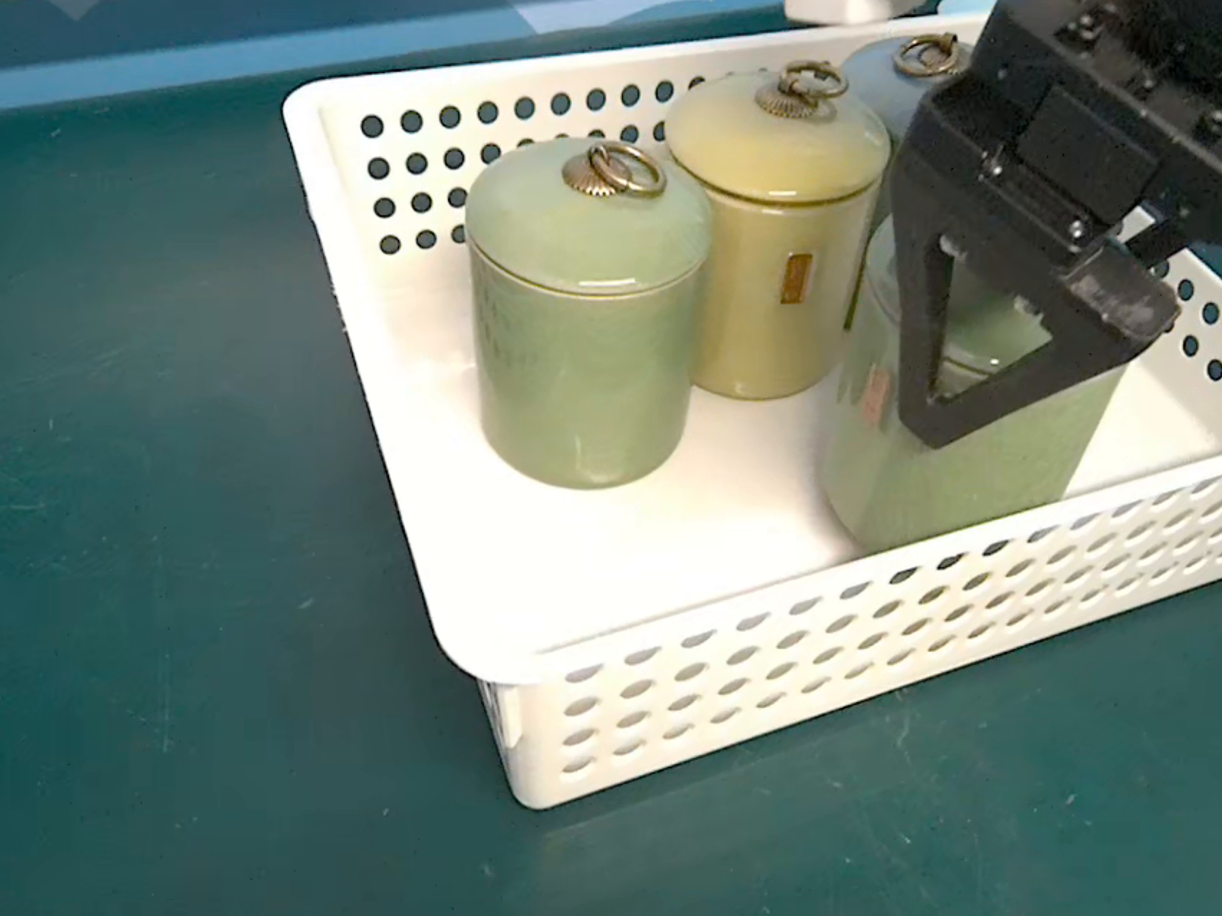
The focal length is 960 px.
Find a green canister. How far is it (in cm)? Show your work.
Location: (589, 229)
Edges: (474, 313), (697, 313)
Span in pixels = 697 - 474 = 223 px
Physical span ≈ 7.1 cm
Depth = focal length · physical span / span in pixels = 960 · 7.1 / 223 = 30.6 cm
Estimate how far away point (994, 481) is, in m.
0.283
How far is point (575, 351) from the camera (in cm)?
30.1
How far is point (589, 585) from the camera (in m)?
0.316
